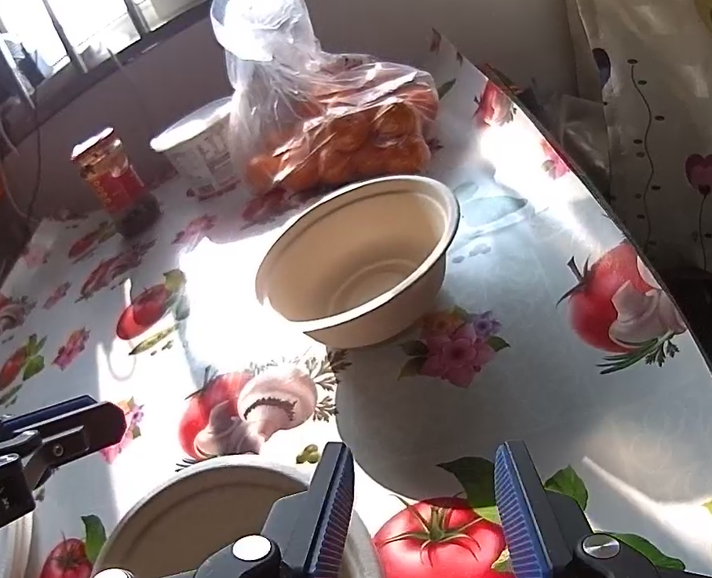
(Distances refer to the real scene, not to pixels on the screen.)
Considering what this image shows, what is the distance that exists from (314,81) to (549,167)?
0.25 metres

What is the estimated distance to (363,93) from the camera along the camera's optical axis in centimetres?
42.8

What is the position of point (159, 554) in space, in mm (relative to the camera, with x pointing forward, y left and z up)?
(184, 94, -118)

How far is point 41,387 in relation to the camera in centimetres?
41.2

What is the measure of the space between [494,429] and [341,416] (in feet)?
0.27

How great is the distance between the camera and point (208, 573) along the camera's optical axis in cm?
7.0

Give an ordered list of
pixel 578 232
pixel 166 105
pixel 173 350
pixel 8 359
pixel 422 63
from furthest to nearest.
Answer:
pixel 166 105 → pixel 422 63 → pixel 8 359 → pixel 173 350 → pixel 578 232

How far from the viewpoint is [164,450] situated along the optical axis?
28.2 cm

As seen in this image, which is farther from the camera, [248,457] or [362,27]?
[362,27]

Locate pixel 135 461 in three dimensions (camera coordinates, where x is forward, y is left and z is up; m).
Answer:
(0.284, 0.151, -0.110)

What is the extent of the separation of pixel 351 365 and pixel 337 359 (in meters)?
0.01

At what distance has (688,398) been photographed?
172mm

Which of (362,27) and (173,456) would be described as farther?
(362,27)

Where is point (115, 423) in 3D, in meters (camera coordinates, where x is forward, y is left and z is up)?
(0.187, 0.107, -0.055)

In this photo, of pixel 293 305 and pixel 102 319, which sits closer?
pixel 293 305

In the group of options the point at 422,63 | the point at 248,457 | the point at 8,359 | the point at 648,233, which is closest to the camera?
the point at 248,457

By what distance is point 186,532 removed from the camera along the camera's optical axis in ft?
0.62

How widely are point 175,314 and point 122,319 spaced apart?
8.1 cm

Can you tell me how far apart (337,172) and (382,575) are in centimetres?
36.1

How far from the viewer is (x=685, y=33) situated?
0.32 metres

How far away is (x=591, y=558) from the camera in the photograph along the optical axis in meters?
0.07

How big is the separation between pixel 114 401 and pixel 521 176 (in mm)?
359

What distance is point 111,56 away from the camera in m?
0.66
